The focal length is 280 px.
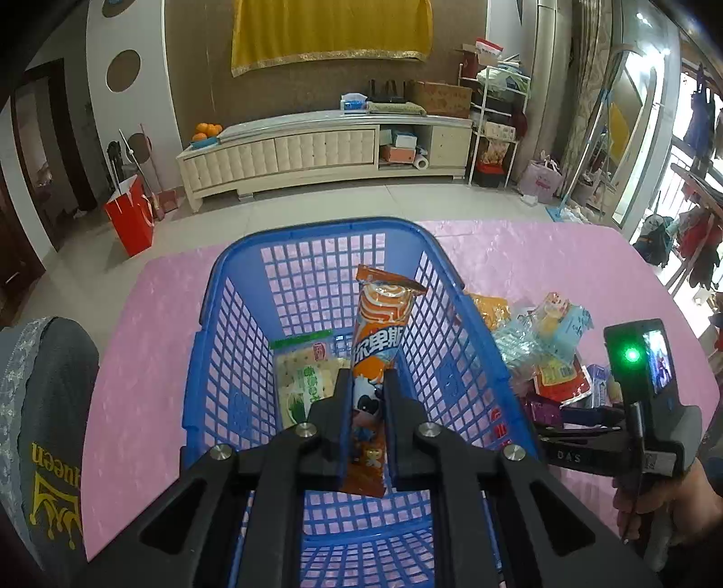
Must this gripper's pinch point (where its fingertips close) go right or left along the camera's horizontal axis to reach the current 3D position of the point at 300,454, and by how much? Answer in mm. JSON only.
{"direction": "left", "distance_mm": 18}

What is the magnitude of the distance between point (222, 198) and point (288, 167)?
1.569ft

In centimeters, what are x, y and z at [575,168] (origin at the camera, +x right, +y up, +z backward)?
(143.2, 91.8, -132.3)

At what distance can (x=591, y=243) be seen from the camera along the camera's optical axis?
0.46 m

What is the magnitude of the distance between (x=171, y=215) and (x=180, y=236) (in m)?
0.34

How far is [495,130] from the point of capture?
127.6 cm

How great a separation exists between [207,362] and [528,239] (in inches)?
20.69

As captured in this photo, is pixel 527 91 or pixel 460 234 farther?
pixel 527 91

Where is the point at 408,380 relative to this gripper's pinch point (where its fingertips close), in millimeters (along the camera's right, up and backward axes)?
(42, -41, -130)

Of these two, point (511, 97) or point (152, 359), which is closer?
point (152, 359)

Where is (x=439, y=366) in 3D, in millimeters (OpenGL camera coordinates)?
(57, -50, -206)

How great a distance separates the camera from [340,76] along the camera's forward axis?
4.129 ft

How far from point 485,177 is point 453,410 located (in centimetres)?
172.7

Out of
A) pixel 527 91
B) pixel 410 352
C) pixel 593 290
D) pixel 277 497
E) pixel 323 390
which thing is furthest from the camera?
pixel 527 91

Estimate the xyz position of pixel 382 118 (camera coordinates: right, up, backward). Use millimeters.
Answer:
(83, 975, -1224)

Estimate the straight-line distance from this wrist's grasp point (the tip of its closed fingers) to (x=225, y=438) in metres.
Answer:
0.10

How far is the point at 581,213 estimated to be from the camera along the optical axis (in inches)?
56.10

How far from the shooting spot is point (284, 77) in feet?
3.91

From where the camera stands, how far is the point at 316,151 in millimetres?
1316

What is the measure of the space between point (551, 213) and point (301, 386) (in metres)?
1.81

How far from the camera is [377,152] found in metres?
1.39

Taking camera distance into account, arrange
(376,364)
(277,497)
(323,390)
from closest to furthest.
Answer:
(277,497) → (376,364) → (323,390)

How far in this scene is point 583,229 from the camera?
19.55 inches

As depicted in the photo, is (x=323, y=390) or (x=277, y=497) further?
(x=323, y=390)

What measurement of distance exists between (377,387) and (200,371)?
103 millimetres

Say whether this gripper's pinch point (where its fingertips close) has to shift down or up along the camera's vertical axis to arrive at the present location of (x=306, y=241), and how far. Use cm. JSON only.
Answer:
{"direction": "up", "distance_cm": 8.6}

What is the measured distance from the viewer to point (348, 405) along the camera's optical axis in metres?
0.09
